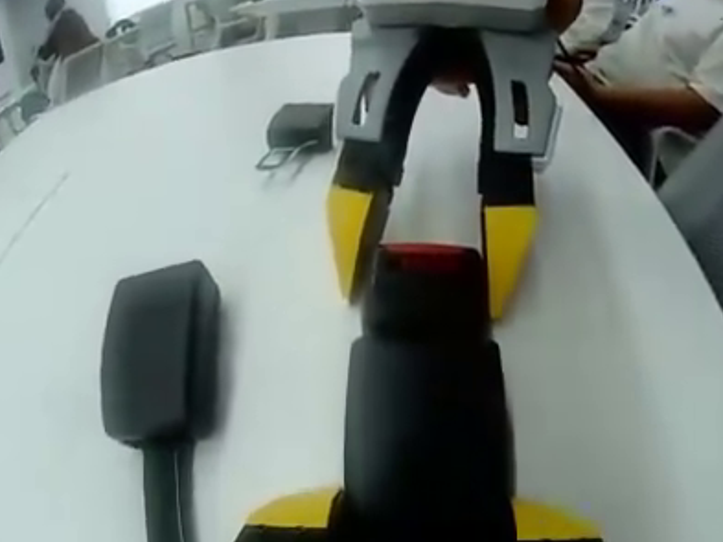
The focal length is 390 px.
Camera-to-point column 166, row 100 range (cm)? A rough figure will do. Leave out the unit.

45

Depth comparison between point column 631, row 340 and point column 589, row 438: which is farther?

point column 631, row 340

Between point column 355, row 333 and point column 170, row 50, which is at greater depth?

point column 170, row 50

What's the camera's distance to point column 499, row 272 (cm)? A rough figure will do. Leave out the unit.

16

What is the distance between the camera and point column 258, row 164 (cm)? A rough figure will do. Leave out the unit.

28

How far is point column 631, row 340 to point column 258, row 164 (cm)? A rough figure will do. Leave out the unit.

26

